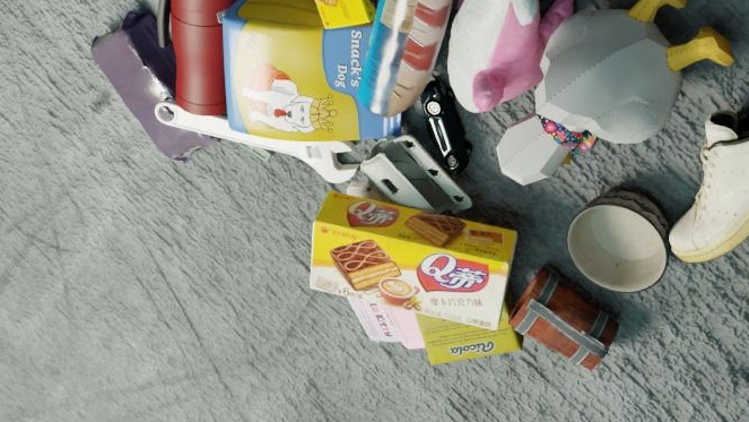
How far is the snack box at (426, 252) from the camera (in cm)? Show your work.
Opposite edges: (311, 236), (508, 281)
Actual size ≈ 23.5 cm
Size in pixels = √((508 - 311)² + (281 - 236)²) = 202 px
Focal length ≈ 1040 px
Distance = focal length × actual size / size in pixels = 1040 × 23.5 / 202 = 121.0 cm
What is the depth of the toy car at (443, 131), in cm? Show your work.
Opposite edges: (427, 83), (463, 171)
Actual size ≈ 11.0 cm
Size in pixels = √((463 - 427)² + (171 - 83)²) = 95 px
Distance = focal length × actual size / size in pixels = 1040 × 11.0 / 95 = 120.4 cm
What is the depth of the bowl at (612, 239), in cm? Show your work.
Opposite edges: (618, 187), (618, 292)
Actual size ≈ 11.7 cm
Size in pixels = 292 - 187 = 105 px
Distance = focal length × actual size / size in pixels = 1040 × 11.7 / 105 = 115.9 cm
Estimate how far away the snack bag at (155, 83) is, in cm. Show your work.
Opposite edges: (127, 13), (209, 145)
Actual size ≈ 20.4 cm
Size in pixels = √((209 - 127)² + (145 - 13)²) = 155 px
Distance = focal length × actual size / size in pixels = 1040 × 20.4 / 155 = 136.9 cm
